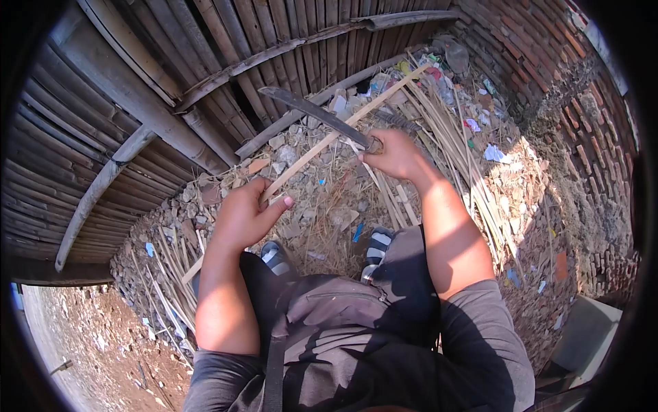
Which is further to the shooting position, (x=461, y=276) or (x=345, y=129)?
(x=345, y=129)

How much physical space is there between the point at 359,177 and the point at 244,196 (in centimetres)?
54.7

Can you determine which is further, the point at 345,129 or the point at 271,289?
the point at 271,289

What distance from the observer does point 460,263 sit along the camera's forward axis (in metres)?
0.267

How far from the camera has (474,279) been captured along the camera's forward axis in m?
0.255

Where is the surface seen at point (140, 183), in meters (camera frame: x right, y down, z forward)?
(-0.685, -0.072, 0.551)

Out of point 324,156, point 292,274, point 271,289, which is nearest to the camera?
point 271,289

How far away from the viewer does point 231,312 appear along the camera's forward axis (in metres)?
0.261

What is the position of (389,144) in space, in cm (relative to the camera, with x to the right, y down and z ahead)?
(11.2, -10.3, 34.9)

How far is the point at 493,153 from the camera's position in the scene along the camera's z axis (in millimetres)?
788

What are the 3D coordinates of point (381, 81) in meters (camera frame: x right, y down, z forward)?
(0.257, -0.560, 0.837)

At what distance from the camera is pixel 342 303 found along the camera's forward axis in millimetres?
340

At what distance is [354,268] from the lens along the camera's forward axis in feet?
2.459

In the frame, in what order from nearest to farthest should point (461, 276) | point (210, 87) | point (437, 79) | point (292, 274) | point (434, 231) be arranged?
point (461, 276) < point (434, 231) < point (210, 87) < point (292, 274) < point (437, 79)

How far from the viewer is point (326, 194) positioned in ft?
2.460

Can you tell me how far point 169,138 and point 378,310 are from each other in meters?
0.631

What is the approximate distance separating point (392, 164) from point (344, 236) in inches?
17.95

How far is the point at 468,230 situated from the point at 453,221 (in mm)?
31

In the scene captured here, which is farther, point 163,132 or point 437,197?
point 163,132

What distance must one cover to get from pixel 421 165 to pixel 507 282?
973 mm

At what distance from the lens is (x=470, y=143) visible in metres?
0.775

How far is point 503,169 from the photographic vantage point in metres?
0.754

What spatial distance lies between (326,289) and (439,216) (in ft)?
0.749
